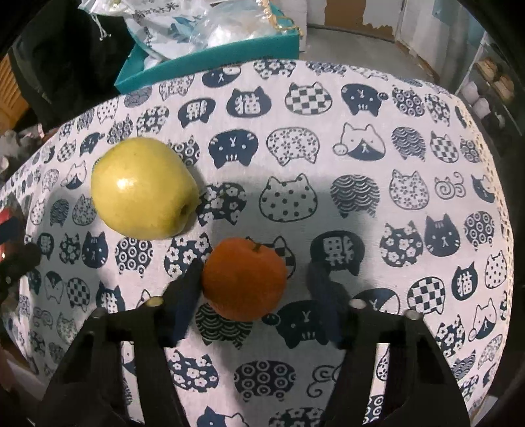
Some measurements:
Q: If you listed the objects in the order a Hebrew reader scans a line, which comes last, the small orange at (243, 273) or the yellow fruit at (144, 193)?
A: The yellow fruit
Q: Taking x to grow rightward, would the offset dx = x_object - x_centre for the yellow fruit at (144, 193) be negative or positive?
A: Negative
